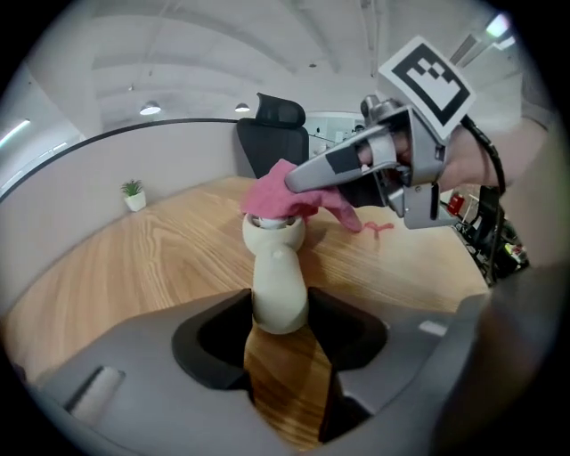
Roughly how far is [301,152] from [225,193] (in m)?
0.659

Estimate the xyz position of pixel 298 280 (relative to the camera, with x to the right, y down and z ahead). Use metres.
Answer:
(0.013, 0.041, 0.099)

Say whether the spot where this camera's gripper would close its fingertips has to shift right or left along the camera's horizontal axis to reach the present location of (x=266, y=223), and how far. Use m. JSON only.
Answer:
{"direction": "left", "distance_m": 0.024}

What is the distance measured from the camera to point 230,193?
35.9cm

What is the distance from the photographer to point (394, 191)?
0.355 ft

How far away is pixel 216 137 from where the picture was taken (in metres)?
0.469

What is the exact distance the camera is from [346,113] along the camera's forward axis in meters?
3.594

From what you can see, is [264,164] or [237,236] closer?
[237,236]

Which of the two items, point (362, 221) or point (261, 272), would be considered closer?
point (261, 272)

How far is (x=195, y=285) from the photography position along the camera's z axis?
120mm

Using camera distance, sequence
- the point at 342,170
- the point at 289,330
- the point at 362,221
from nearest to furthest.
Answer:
the point at 289,330 < the point at 342,170 < the point at 362,221

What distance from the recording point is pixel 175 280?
122 mm

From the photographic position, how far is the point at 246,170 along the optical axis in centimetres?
66.8

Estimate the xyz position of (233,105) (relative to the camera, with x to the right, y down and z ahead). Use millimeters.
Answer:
(-1890, -4770, 4066)

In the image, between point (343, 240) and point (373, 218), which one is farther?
point (373, 218)

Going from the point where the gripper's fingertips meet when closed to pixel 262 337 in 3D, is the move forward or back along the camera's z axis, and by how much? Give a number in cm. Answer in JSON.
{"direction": "back", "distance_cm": 2.5}

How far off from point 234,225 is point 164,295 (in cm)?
14.2

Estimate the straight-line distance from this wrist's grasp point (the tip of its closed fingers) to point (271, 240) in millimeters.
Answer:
48

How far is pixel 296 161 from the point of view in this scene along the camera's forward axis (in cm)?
78.8

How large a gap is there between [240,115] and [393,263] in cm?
664.9

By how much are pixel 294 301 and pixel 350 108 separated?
5.624 meters

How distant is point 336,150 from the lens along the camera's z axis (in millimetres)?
95

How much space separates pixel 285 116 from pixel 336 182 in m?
0.791

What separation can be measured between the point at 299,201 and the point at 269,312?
0.338 feet

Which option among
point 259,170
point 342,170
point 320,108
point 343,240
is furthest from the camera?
point 320,108

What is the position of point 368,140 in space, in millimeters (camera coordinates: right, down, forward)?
(69, -69, 86)

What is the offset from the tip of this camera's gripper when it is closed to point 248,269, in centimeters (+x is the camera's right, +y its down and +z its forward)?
(-4.4, -0.6, 3.3)
